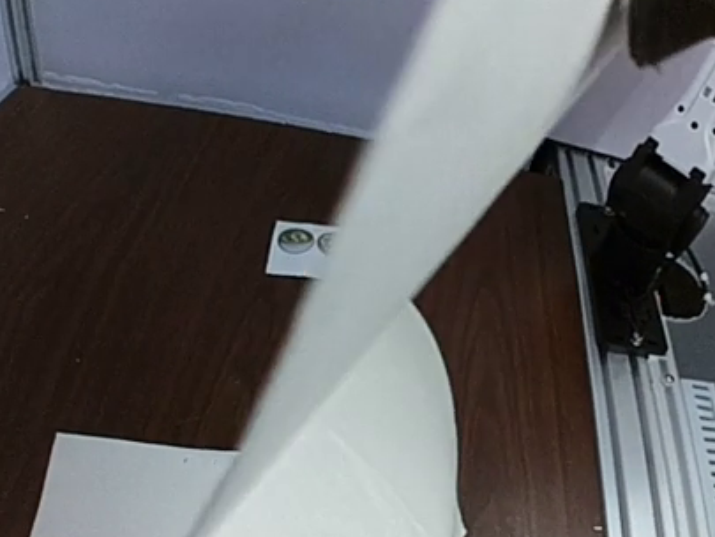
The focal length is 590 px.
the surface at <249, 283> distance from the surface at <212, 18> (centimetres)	35
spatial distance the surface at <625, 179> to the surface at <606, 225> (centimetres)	14
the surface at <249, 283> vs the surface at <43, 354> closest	surface at <43, 354>
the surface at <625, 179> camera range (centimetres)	45
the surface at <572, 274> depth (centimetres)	55
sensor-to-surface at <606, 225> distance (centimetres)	59
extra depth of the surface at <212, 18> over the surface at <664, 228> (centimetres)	21
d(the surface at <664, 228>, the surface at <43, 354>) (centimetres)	51
